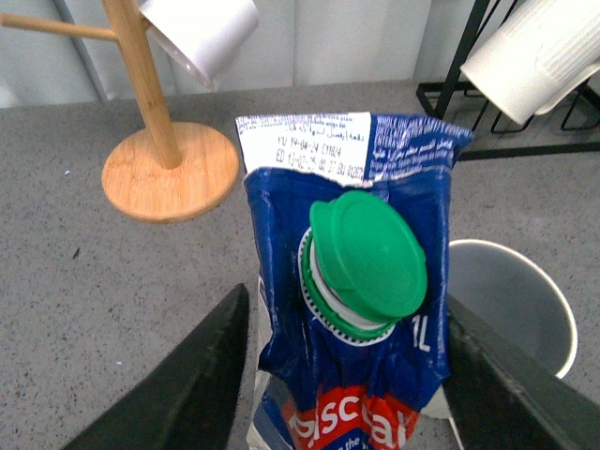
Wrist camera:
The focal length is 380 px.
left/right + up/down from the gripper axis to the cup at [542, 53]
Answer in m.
Right by 0.187 m and up by 0.041 m.
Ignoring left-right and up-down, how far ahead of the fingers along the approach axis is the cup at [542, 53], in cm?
25.3 cm.
